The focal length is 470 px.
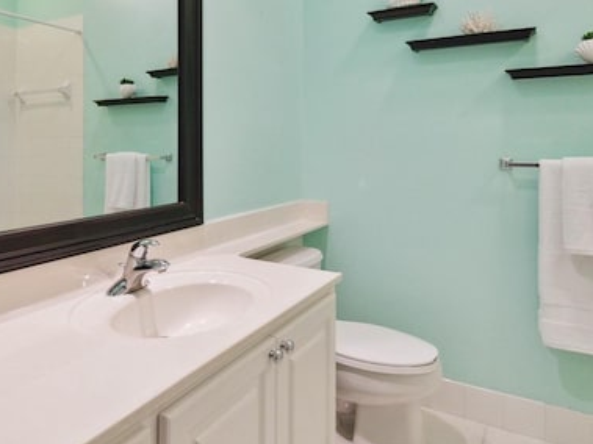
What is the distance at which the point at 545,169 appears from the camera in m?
1.89

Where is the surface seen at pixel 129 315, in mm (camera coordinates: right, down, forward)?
(-420, 231, 1150)

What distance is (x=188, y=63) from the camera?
61.3 inches

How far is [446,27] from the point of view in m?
2.03

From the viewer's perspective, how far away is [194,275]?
138 centimetres

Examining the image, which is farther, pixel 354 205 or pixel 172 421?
pixel 354 205

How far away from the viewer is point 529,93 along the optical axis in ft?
6.40

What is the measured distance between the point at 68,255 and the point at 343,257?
4.78 ft

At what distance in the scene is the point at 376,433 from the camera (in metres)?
1.88

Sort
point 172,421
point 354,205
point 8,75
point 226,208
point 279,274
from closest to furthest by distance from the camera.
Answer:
point 172,421
point 8,75
point 279,274
point 226,208
point 354,205

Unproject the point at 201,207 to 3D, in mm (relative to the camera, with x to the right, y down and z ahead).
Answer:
(-345, -55, 1651)

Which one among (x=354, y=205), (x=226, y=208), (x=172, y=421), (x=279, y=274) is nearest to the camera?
(x=172, y=421)

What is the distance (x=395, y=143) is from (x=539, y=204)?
0.61 meters

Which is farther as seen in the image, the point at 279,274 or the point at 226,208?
the point at 226,208

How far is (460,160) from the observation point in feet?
6.86

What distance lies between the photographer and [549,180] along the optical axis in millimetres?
1879

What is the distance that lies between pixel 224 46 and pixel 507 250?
1.41 meters

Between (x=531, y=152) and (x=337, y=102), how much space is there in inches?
33.0

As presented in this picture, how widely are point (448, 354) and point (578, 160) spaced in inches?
37.4

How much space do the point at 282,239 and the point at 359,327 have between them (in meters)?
0.47

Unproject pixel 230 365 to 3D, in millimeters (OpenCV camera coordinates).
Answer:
(-136, 284, 960)

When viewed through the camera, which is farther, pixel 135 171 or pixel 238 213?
pixel 238 213

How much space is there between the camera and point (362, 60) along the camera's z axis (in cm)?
220
